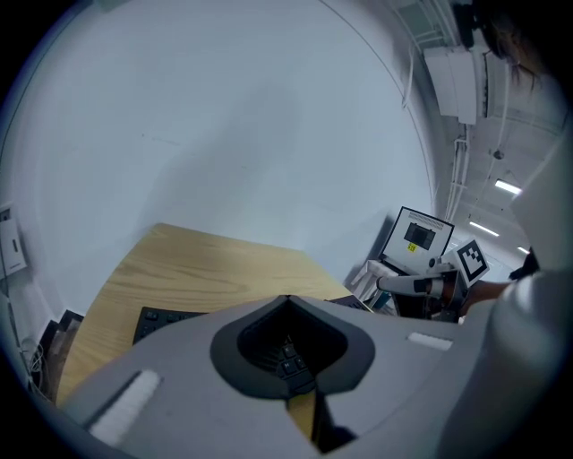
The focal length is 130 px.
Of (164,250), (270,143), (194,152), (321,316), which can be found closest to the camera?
(321,316)

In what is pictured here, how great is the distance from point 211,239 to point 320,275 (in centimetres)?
38.9

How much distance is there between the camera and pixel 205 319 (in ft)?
0.198

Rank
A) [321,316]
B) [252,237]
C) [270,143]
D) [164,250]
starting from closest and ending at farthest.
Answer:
[321,316]
[164,250]
[270,143]
[252,237]

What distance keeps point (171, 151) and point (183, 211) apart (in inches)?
6.69

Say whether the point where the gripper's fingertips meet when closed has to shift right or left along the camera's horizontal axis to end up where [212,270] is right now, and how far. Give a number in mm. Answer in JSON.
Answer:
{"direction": "left", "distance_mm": 166}

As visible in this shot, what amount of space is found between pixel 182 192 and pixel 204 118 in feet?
0.700

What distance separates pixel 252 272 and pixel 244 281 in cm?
4.8

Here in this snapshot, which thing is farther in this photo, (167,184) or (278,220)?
(278,220)

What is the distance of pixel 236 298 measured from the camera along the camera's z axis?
22.5cm

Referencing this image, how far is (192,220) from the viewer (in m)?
0.365

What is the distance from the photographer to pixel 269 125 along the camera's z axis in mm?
354

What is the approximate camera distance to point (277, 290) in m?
0.298

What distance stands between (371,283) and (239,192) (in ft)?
3.731

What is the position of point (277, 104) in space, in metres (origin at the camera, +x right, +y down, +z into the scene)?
(-0.026, -0.397, 0.334)

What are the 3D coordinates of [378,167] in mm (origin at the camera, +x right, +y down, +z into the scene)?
(551, -379, 674)

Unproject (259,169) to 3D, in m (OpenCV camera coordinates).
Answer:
(-0.086, -0.192, 0.403)

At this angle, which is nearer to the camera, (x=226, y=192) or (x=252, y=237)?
(x=226, y=192)

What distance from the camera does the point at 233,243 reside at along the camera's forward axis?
0.421 m

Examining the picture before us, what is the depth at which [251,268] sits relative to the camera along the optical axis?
33.6 cm

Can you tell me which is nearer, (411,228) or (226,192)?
(226,192)

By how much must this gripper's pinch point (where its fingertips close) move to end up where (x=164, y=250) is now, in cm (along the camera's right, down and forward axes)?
(-27.4, -0.9, 12.4)

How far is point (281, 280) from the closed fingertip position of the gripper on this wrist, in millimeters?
252

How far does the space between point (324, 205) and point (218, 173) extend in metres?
0.445

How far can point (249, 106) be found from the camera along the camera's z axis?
0.304m

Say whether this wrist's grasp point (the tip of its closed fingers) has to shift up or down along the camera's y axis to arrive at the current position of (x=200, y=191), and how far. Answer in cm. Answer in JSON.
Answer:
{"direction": "up", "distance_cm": 16.7}

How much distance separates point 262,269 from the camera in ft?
1.172
